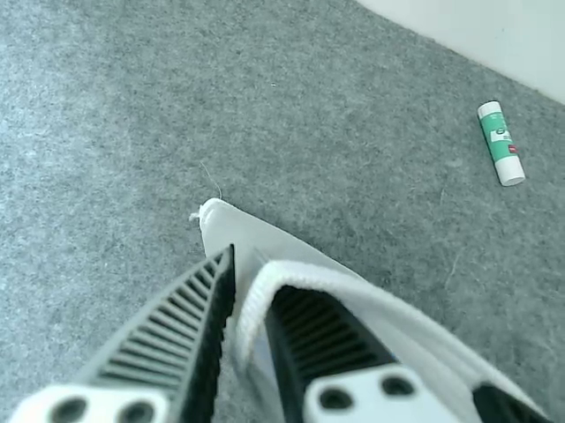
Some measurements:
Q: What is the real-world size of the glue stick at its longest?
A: 93 mm.
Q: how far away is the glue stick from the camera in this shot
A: 402 mm.
